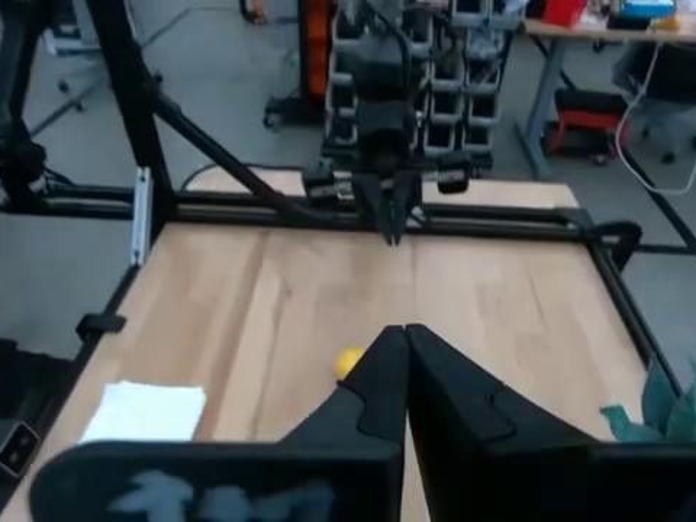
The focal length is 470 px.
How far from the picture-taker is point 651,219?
2.158 metres

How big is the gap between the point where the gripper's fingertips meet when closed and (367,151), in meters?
0.402

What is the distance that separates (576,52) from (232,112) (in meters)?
2.456

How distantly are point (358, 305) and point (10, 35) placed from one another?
0.665 meters

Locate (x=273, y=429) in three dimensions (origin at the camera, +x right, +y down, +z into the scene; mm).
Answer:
(-83, 188, 523)

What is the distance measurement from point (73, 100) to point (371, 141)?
2.896 m

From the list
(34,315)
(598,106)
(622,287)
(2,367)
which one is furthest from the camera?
(598,106)

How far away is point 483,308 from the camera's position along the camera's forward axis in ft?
2.182

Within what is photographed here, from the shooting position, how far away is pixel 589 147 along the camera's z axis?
2.541 m

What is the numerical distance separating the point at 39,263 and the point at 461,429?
2088 mm

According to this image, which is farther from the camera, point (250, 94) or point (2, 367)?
point (250, 94)

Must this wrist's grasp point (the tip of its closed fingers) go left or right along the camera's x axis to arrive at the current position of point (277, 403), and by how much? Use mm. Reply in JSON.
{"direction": "left", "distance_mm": 94}

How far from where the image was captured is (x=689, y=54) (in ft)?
7.258

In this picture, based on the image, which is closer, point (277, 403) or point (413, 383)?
point (413, 383)

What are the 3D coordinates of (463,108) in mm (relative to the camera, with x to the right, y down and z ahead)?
(520, -688, 2102)

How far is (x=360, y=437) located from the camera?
0.058 meters

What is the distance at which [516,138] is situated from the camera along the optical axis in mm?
2668

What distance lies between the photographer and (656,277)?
1870 millimetres

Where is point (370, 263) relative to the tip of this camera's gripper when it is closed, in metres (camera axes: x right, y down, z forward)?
(0.023, -0.015, 0.620)

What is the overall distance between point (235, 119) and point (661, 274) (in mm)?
2212

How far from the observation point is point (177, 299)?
663 mm

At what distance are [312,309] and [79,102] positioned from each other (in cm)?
277.8

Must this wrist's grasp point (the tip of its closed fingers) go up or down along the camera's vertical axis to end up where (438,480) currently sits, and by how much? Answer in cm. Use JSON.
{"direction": "down", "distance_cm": 1.7}

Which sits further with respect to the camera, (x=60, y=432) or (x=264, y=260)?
(x=264, y=260)

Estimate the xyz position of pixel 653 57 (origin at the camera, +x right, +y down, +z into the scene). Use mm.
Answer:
(1482, -989, 2230)

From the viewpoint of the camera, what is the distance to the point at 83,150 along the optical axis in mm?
2412

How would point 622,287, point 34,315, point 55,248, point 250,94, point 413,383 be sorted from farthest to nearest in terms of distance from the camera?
point 250,94
point 55,248
point 34,315
point 622,287
point 413,383
